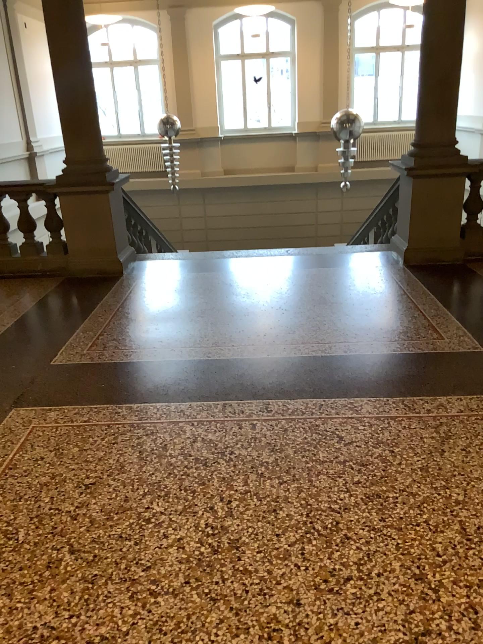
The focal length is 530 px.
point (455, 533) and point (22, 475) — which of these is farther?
point (22, 475)

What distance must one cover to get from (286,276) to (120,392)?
232 centimetres

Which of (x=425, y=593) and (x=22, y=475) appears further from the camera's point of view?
(x=22, y=475)

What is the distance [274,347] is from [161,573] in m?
1.89

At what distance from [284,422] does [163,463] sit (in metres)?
0.64

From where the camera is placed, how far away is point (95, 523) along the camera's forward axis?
2.06 meters

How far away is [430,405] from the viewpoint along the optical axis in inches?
108

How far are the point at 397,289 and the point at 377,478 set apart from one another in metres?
2.51

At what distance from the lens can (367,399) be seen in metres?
2.83

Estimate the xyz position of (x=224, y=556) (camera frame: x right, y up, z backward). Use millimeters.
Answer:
(-58, -850, -1883)

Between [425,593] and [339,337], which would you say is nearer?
[425,593]

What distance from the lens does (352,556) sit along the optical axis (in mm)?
1854

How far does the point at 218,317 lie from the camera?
160 inches

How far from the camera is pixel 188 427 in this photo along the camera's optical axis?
266 centimetres

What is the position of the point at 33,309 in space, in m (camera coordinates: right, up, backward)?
(-1.73, 0.05, -4.45)

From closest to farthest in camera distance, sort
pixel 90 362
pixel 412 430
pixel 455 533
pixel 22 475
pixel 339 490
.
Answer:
1. pixel 455 533
2. pixel 339 490
3. pixel 22 475
4. pixel 412 430
5. pixel 90 362

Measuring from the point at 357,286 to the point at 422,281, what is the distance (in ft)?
1.93

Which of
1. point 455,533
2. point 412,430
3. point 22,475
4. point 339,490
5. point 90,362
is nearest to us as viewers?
point 455,533

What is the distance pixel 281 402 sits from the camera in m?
2.85

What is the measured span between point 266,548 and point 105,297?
3233 millimetres

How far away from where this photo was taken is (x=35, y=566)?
1886 mm

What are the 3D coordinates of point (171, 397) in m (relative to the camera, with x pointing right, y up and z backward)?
(-0.38, -0.45, -2.94)

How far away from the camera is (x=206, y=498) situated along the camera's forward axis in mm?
2174
